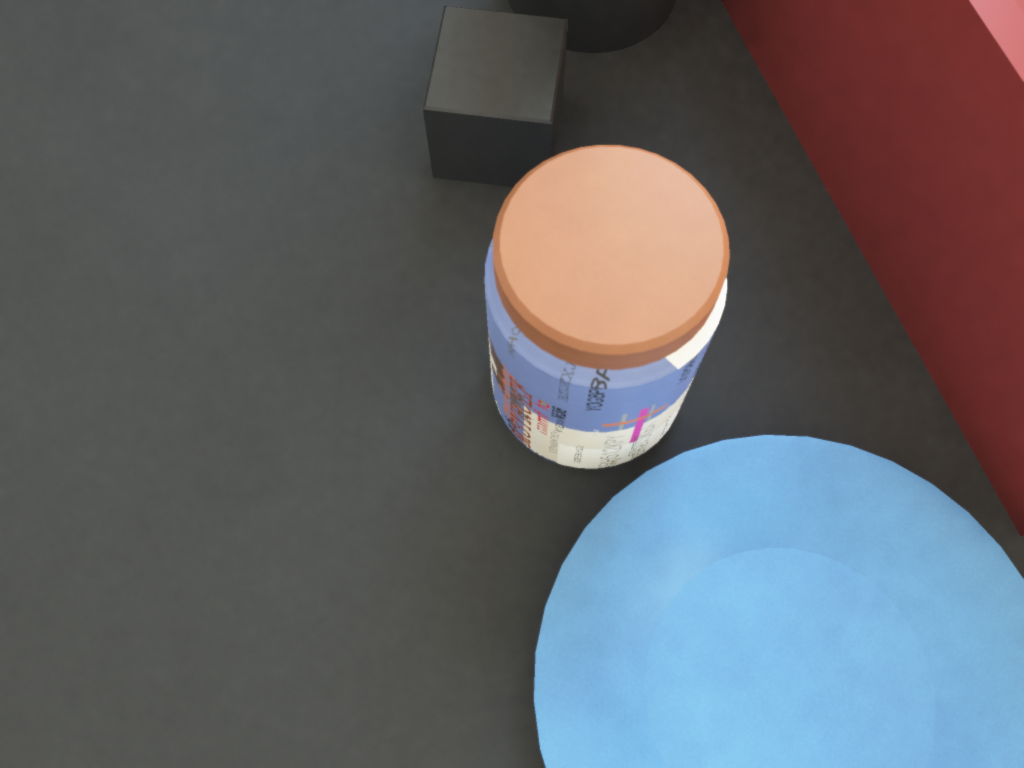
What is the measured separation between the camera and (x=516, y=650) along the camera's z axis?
33.7 centimetres

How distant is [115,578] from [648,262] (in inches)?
8.51

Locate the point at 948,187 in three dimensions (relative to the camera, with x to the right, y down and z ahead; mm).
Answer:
(141, -64, 322)

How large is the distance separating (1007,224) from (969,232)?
0.019 metres

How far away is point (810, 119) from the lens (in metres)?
0.393

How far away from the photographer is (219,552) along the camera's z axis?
0.350 metres

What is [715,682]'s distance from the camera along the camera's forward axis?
329 mm

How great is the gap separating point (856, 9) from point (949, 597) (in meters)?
0.200

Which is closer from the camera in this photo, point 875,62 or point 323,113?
point 875,62

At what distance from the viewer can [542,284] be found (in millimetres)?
266

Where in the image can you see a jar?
[601,301]

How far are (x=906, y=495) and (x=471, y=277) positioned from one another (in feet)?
0.579

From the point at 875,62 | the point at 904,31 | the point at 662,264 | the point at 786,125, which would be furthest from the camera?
the point at 786,125

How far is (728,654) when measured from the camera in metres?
0.332

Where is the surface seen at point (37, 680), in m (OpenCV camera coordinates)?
(-0.159, 0.100, 0.335)

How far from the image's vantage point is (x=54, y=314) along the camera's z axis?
383 mm

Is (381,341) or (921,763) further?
(381,341)

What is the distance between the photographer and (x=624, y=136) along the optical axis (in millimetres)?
409
